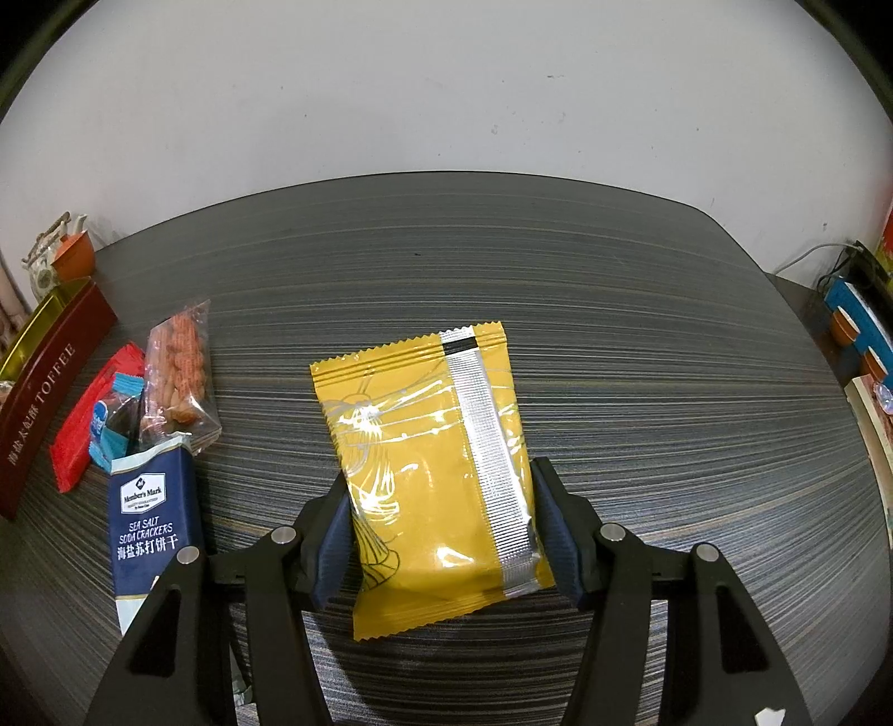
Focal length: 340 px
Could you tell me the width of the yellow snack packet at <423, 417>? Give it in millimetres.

54 millimetres

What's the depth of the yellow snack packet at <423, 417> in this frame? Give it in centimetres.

10.3 centimetres

